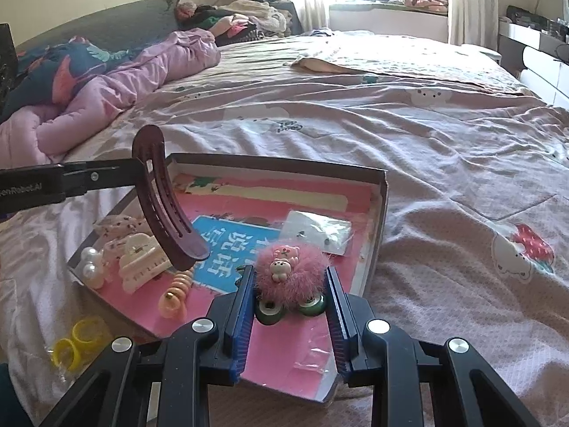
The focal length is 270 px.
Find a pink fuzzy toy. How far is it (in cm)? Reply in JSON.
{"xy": [288, 273], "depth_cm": 11.0}
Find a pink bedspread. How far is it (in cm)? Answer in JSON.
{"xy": [114, 92], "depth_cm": 74.3}
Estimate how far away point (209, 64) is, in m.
1.09
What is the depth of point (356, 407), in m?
0.14
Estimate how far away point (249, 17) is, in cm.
182.5
